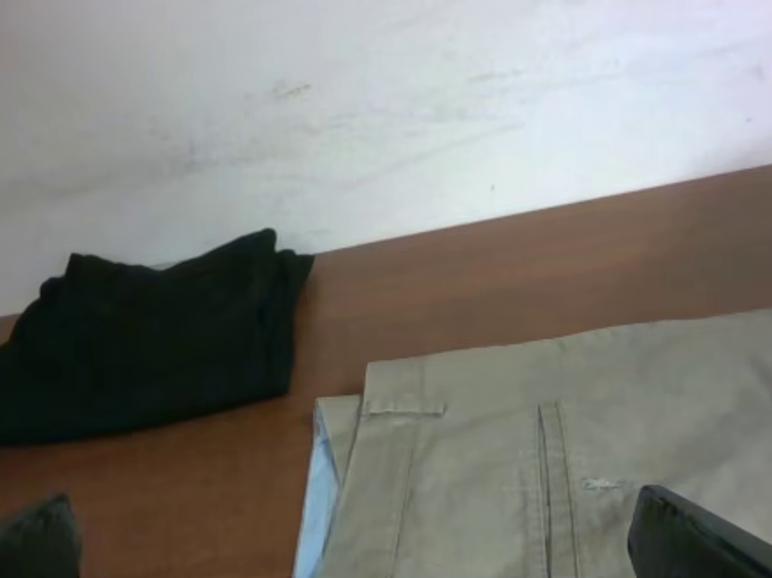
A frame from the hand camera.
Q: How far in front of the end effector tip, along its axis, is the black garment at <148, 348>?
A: 35 cm.
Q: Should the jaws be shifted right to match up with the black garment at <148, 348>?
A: no
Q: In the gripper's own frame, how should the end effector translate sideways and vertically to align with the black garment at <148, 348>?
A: Left: 18 cm, down: 16 cm.
